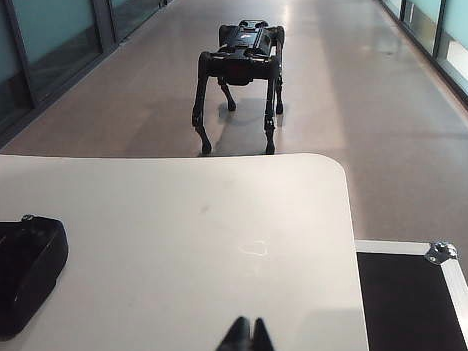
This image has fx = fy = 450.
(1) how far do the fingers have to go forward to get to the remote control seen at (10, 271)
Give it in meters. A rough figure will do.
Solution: approx. 0.19 m
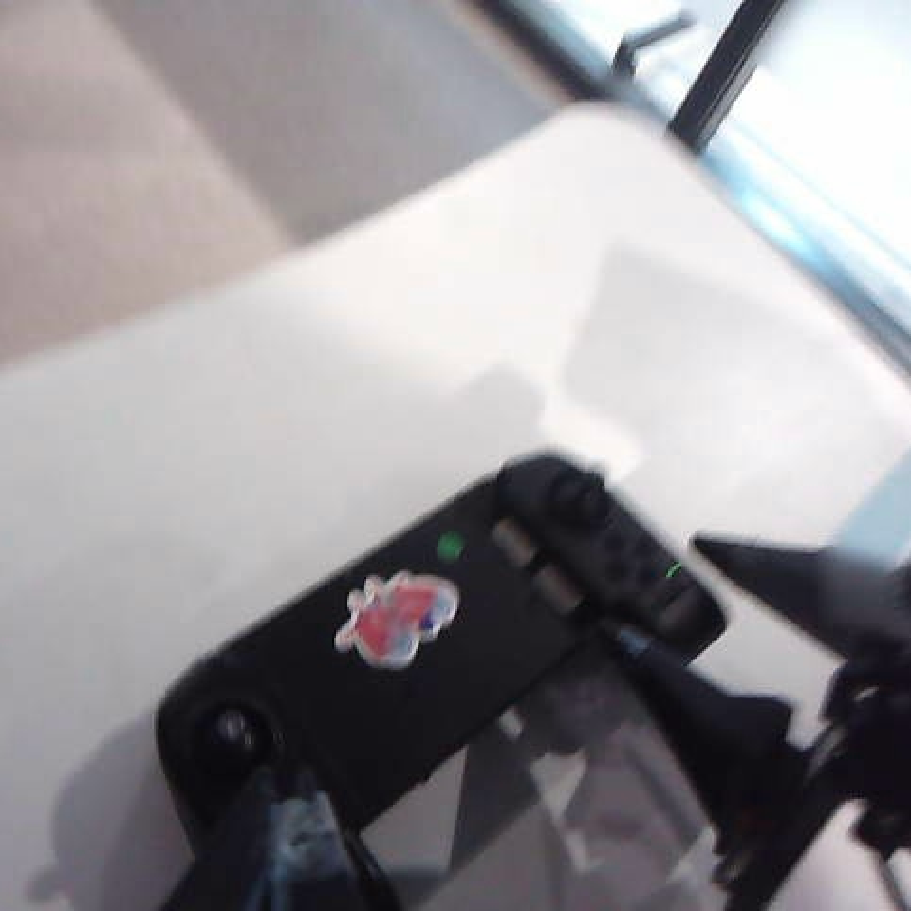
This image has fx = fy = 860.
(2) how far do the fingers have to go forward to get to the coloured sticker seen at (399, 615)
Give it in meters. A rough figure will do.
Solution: approx. 0.20 m
